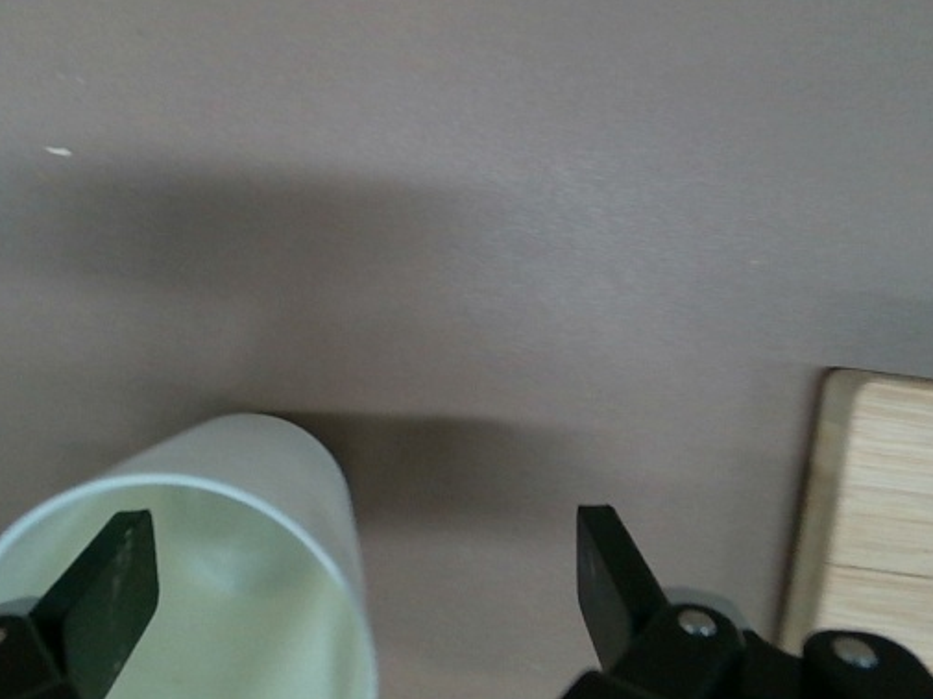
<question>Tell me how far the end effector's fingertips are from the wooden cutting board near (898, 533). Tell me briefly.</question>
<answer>My estimate: 14.8 centimeters.</answer>
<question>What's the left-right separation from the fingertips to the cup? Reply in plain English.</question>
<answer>3.3 centimeters to the left to line up with the cup.</answer>
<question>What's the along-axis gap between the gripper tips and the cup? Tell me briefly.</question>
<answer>3.5 centimeters from the fingertips.</answer>
